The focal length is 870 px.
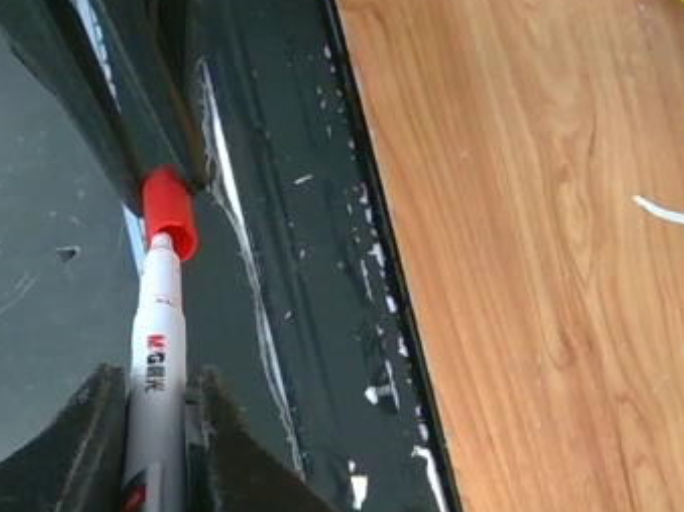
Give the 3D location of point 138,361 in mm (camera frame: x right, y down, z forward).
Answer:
(-35, 18, 144)

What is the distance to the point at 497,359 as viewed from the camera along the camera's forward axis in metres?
0.38

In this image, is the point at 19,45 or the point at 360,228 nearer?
the point at 19,45

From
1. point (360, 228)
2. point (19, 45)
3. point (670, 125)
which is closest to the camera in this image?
point (19, 45)

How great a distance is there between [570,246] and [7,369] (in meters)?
0.31

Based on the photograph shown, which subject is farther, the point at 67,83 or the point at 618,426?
the point at 618,426

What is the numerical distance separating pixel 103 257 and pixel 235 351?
0.300 ft

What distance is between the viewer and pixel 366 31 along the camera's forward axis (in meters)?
0.40

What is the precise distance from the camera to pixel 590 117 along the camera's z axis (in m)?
0.37

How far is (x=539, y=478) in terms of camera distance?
0.38 meters

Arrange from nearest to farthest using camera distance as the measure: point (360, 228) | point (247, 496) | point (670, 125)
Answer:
point (247, 496), point (670, 125), point (360, 228)

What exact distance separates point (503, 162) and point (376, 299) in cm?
8.1

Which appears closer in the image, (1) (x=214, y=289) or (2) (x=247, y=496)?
(2) (x=247, y=496)

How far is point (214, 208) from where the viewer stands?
0.43 metres

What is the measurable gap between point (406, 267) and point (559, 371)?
77 mm

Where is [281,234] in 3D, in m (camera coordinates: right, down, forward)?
(-0.030, -0.010, 0.417)

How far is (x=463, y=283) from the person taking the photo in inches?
15.27

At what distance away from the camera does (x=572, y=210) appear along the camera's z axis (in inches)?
14.67

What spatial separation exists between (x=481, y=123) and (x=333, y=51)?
0.08 m

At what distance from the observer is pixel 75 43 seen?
0.21 meters

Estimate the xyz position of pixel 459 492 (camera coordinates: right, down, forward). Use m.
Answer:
(0.049, 0.103, 0.389)

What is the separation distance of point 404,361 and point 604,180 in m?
0.11

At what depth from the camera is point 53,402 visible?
0.46 metres
